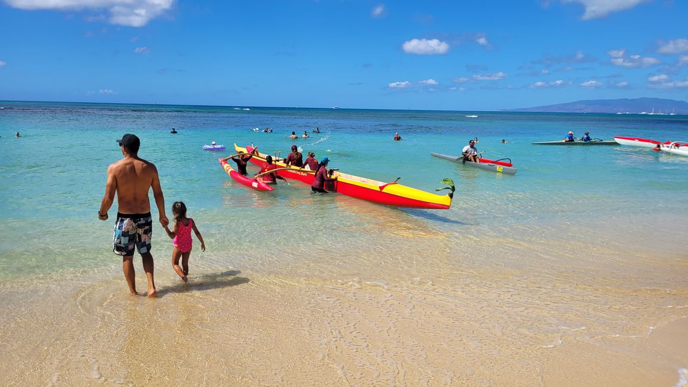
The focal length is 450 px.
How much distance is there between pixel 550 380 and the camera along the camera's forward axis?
3.69 m

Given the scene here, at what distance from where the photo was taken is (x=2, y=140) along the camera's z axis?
83.1ft

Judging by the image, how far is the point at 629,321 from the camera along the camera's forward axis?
4.76 meters

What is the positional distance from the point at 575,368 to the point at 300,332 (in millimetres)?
2498

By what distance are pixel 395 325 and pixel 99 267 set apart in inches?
169

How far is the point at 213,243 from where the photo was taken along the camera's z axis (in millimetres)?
7562

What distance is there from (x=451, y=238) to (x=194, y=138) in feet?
91.2

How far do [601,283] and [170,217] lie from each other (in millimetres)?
8118

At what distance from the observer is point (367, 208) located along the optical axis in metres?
10.8

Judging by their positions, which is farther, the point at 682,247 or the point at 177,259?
the point at 682,247

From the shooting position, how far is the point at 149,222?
489 centimetres

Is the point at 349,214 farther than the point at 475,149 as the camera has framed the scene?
No

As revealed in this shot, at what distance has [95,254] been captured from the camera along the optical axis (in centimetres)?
683

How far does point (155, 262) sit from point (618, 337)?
5.82 m

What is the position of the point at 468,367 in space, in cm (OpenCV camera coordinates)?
(107, 150, 385)

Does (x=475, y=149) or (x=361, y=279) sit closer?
(x=361, y=279)

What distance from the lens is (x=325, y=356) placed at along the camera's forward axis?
3.99 metres

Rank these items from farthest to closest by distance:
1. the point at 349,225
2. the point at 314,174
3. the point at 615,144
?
1. the point at 615,144
2. the point at 314,174
3. the point at 349,225

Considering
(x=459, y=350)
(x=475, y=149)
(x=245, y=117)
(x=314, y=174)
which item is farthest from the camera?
(x=245, y=117)

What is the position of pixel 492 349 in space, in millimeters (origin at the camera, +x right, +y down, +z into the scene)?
(1377, 1449, 4148)

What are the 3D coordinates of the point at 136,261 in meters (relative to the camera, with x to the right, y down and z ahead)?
(-2.97, 0.98, 6.41)

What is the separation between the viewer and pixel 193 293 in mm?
5367

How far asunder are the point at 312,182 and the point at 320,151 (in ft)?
43.1
